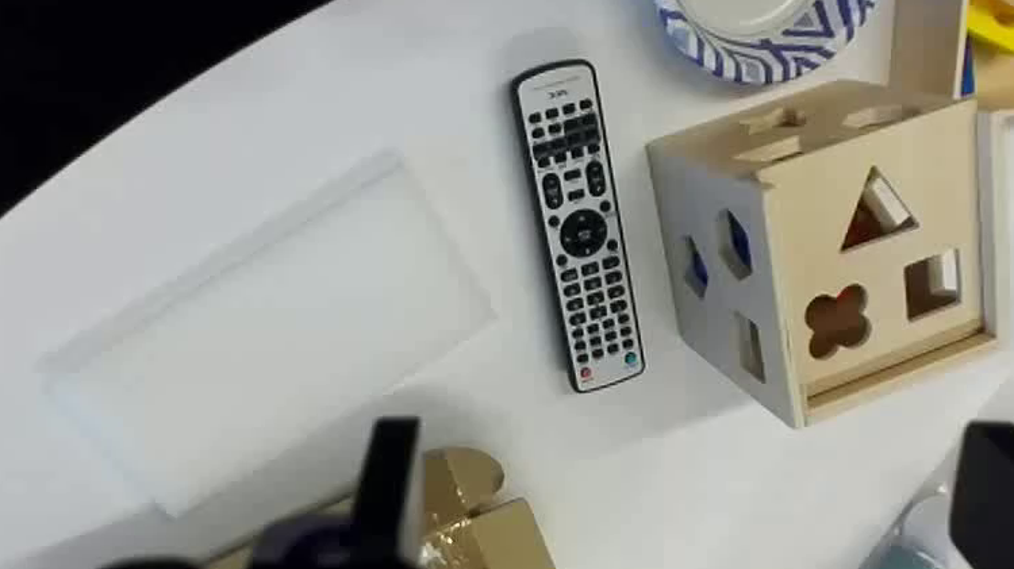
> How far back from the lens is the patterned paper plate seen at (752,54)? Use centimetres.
58 cm.
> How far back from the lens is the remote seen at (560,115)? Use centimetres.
57 cm.
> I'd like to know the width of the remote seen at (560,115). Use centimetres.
5 cm.
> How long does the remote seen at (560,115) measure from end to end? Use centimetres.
20 cm.
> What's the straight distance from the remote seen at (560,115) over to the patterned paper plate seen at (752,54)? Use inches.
5 in.
